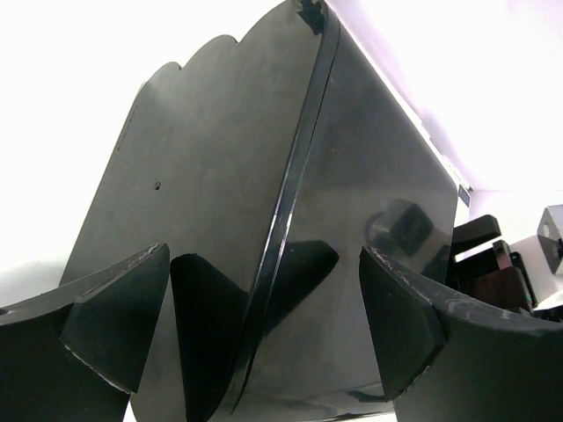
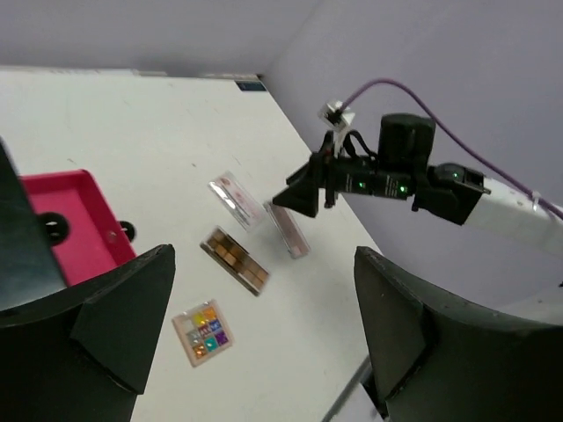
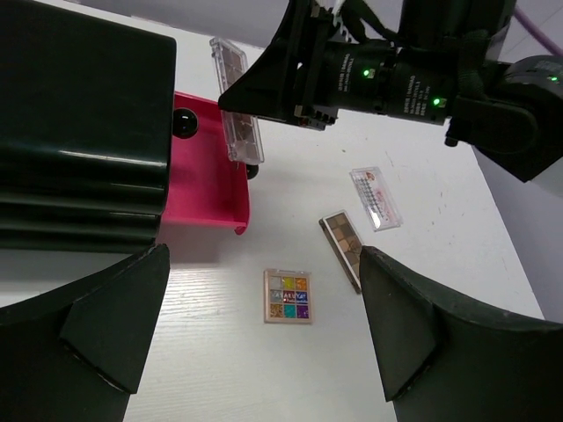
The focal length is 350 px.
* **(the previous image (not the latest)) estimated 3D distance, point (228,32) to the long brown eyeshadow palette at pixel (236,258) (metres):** 0.514
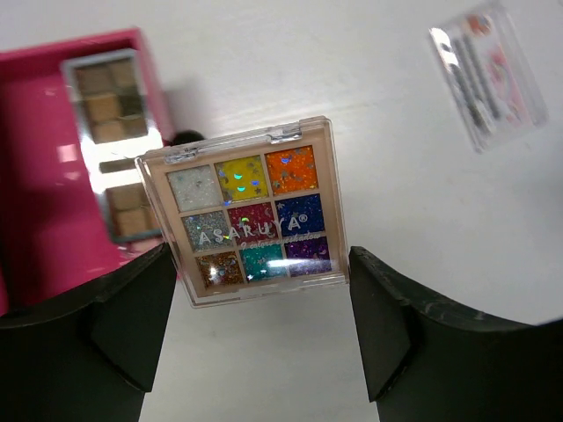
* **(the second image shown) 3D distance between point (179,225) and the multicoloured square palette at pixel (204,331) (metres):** 0.174
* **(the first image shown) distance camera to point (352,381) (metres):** 0.156
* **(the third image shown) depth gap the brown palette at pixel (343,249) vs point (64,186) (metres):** 0.278
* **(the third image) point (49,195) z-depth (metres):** 0.268
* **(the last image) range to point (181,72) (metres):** 0.319
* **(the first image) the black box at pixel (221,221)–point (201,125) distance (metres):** 0.062
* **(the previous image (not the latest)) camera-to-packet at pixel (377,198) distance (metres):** 0.627
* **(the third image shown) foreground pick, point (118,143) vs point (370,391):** point (118,143)
